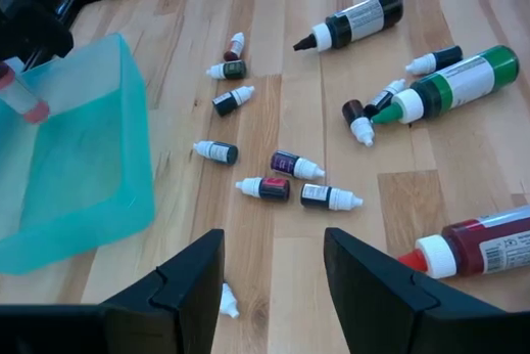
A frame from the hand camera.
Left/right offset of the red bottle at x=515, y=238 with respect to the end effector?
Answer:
right: 0.153m
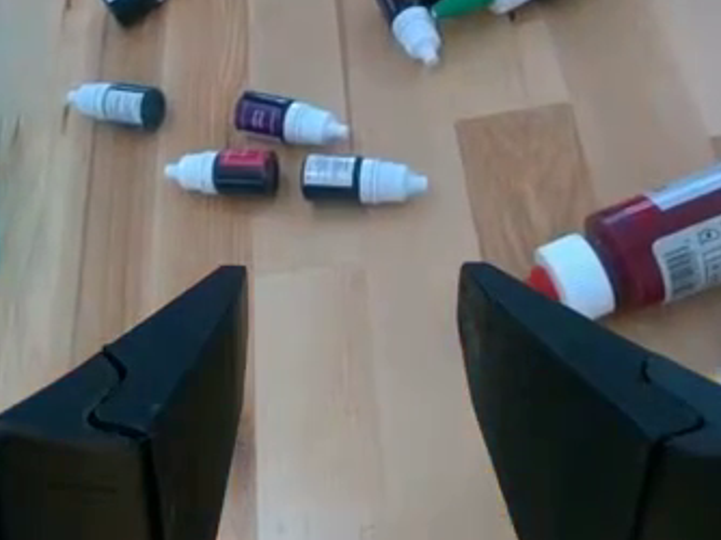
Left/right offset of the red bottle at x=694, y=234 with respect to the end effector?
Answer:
right: 0.112m
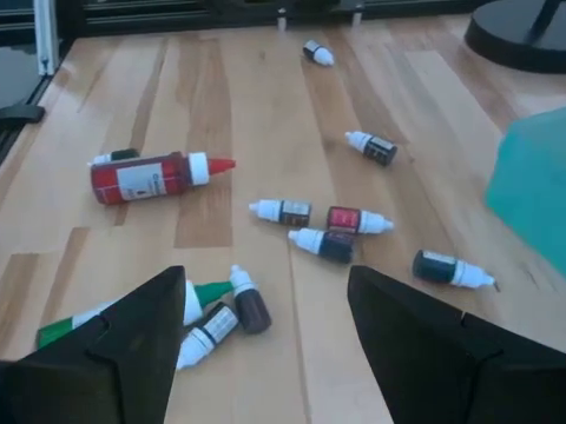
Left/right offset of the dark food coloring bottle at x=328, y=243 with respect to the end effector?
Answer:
right: 0.059m
